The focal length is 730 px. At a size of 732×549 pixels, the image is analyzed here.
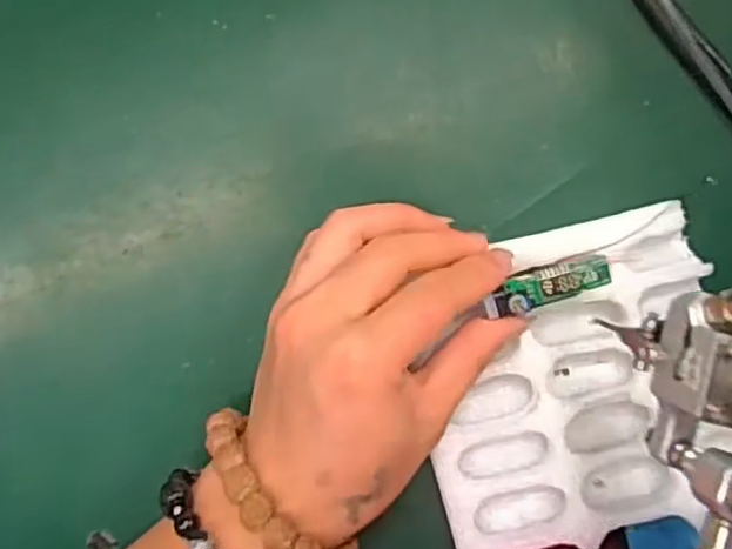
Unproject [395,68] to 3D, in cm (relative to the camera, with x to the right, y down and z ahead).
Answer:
(1.3, -9.5, 32.8)

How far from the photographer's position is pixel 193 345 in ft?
1.082

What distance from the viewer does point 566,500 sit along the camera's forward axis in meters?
0.335

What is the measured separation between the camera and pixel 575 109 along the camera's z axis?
0.332 m

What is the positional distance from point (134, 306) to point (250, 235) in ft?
0.202

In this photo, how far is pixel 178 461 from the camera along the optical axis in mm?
326

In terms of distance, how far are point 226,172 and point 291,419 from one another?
0.117m

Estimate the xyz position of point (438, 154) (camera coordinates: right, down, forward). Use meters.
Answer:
(0.033, -0.056, 0.334)

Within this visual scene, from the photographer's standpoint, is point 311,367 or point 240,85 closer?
point 311,367

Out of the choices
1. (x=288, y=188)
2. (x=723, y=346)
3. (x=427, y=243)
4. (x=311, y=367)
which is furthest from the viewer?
(x=288, y=188)

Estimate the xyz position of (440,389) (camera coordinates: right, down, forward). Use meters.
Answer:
(0.027, 0.043, 0.294)

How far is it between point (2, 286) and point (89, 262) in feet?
0.138

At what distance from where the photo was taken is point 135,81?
31.8 centimetres

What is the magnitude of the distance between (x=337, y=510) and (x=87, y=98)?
204mm

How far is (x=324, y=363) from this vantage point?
25.9 centimetres

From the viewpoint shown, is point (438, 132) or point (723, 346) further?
point (438, 132)

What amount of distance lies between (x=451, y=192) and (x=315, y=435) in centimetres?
12.8

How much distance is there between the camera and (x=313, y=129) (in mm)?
329

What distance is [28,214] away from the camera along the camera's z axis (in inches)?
12.70

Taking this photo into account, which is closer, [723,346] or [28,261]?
[723,346]

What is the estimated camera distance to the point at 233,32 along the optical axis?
31.9 cm

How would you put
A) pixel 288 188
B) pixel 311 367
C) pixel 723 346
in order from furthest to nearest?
1. pixel 288 188
2. pixel 311 367
3. pixel 723 346

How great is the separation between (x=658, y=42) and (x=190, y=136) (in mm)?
219
